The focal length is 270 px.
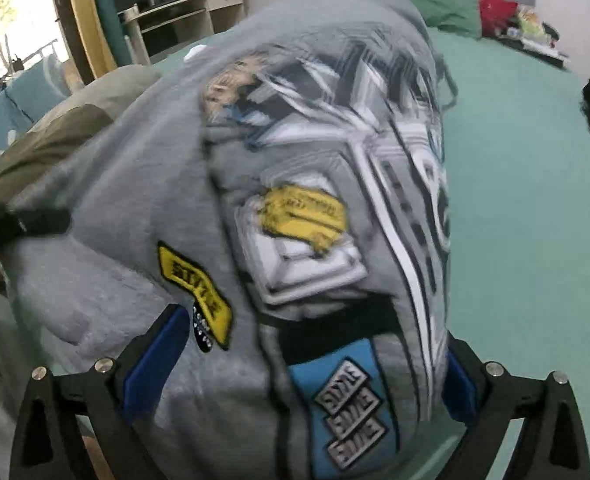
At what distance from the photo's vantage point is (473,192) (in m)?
0.172

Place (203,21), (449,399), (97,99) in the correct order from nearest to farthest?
1. (449,399)
2. (97,99)
3. (203,21)

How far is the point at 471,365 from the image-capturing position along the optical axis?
0.065m

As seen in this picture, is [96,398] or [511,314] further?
[511,314]

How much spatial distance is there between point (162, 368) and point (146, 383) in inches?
0.50

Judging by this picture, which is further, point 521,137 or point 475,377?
point 521,137

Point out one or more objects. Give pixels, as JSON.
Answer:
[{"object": "sweatshirt", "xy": [137, 190]}]

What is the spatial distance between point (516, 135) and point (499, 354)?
247 millimetres

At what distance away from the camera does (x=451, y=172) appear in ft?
0.614

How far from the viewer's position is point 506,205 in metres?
0.160

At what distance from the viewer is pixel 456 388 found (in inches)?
2.58

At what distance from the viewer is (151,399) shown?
0.068 meters

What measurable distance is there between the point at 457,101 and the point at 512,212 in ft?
0.604

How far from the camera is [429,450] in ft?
0.283

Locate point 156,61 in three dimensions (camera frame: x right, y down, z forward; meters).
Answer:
(-0.882, -1.122, 1.293)

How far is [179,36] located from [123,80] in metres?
1.735

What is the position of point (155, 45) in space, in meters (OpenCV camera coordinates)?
(-0.913, -1.255, 1.268)

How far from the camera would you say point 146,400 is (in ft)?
0.212
